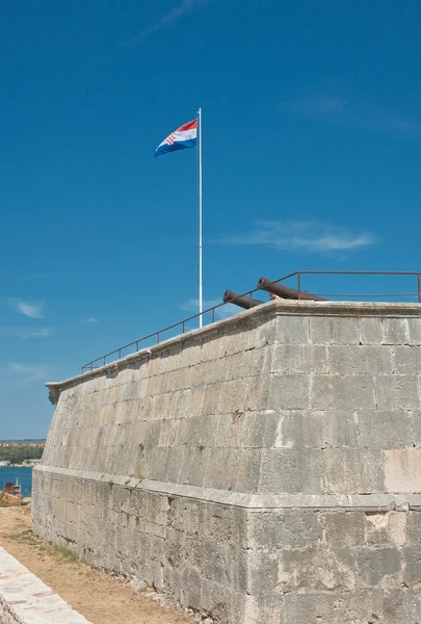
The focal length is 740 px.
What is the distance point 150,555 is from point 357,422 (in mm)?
4808

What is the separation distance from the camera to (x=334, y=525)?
9.54m

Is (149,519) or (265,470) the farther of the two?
(149,519)

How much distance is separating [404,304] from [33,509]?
50.4 feet

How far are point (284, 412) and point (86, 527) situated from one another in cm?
826

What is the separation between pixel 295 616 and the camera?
930 cm

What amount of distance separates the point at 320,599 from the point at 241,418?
2600 millimetres

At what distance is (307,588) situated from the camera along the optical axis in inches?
370

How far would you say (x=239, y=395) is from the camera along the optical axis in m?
10.8

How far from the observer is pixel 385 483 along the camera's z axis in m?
9.86

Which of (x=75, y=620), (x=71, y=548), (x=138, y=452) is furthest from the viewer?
(x=71, y=548)

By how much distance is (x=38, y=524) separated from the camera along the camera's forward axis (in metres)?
21.2

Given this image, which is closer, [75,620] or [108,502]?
[75,620]

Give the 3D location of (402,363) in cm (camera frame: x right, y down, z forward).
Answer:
(268, 72, 1034)

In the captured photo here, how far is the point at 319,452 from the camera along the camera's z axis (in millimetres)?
9820

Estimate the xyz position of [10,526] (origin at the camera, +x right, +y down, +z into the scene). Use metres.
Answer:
(-6.18, 6.64, 22.95)

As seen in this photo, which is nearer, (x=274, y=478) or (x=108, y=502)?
(x=274, y=478)

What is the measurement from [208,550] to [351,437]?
2648 millimetres

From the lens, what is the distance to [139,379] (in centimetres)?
1533

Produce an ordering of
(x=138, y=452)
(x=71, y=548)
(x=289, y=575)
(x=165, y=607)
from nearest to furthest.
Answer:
1. (x=289, y=575)
2. (x=165, y=607)
3. (x=138, y=452)
4. (x=71, y=548)

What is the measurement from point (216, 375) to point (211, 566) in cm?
288

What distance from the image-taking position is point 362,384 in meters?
10.2

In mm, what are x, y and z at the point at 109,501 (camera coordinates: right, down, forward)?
(-2033, 3825, 14953)
